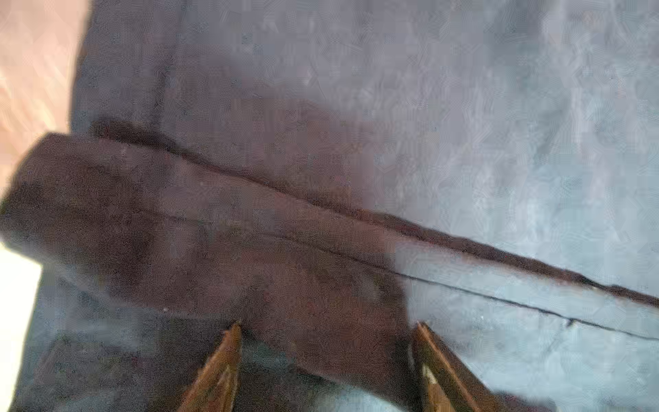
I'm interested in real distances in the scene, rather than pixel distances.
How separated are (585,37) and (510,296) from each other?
11.7 cm

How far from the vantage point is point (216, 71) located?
82 millimetres

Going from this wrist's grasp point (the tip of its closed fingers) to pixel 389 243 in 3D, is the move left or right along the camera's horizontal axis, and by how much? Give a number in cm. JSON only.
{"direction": "right", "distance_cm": 2.6}

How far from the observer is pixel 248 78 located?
0.084m

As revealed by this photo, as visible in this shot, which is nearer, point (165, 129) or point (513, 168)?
point (165, 129)

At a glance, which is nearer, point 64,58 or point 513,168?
point 64,58

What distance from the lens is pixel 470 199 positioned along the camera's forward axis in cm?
10.7

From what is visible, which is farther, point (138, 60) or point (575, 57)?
point (575, 57)

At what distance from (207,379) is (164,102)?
0.281ft

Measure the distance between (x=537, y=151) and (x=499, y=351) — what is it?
0.284ft

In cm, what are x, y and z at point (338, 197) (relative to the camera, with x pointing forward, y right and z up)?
(9.6, 0.5, 0.3)

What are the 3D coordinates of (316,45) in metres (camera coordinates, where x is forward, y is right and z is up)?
(0.087, -0.004, 0.056)

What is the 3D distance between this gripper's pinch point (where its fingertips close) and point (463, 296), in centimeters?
6.1

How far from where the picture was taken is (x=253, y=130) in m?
0.087

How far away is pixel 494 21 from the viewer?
0.098m

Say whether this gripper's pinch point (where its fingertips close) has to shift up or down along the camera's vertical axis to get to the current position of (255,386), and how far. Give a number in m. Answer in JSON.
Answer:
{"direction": "down", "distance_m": 0.018}

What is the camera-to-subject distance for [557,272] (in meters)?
0.113

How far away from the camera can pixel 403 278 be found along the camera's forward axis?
0.097 m

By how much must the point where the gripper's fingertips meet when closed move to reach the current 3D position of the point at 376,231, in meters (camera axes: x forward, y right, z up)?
(0.000, 0.021, 0.040)

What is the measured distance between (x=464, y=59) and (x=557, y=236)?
9.3cm

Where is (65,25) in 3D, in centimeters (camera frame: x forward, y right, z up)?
(7.3, -8.3, 5.3)

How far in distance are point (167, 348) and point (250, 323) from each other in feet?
0.107

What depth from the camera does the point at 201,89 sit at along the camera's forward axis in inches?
3.24

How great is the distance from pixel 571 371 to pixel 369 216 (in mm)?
110

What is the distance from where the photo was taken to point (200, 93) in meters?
0.082
